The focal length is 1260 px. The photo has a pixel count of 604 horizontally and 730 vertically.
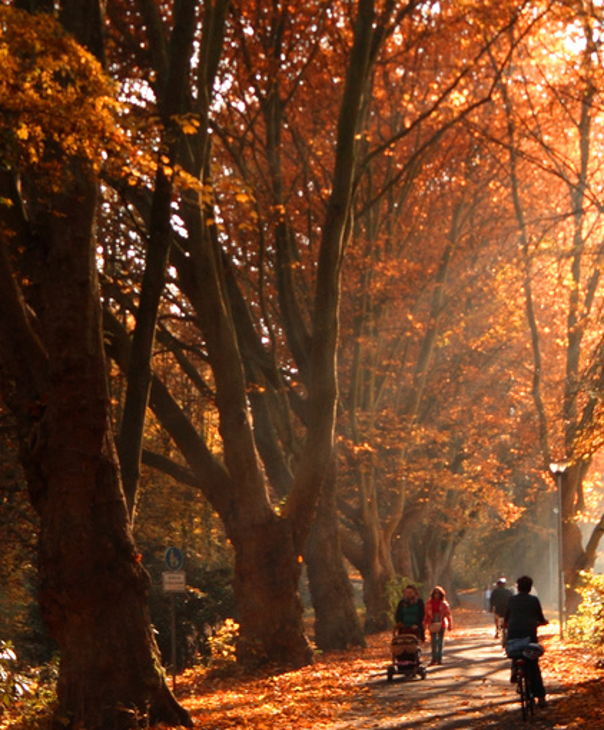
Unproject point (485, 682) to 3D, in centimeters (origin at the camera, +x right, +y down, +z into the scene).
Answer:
(322, 555, 2174)

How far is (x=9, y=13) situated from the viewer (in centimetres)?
989

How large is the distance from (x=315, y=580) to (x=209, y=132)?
1335cm

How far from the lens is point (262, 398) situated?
90.9 ft

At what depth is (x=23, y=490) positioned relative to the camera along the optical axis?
22973 millimetres

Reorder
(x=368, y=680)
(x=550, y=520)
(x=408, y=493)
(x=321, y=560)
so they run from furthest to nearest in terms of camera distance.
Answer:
(x=550, y=520), (x=408, y=493), (x=321, y=560), (x=368, y=680)

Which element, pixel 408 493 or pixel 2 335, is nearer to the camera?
pixel 2 335

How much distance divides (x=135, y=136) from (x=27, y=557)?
54.9 ft

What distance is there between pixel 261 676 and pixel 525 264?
13.1 metres

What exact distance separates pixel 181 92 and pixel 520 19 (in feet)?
38.8

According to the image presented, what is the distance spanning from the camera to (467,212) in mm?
35652

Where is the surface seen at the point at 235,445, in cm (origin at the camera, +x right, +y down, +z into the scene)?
(-115, 141, 2204)

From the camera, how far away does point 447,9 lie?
25.5 meters

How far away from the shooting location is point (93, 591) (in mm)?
13817

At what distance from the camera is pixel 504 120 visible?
30768 mm

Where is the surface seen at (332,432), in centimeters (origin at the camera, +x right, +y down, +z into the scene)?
(58, 126, 2325)

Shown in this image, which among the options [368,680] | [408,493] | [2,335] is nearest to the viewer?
[2,335]

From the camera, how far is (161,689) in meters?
14.2

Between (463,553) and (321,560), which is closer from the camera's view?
(321,560)

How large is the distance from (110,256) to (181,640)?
16784mm

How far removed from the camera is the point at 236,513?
890 inches

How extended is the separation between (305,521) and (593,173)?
14.5 m

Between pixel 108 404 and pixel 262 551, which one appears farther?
pixel 262 551
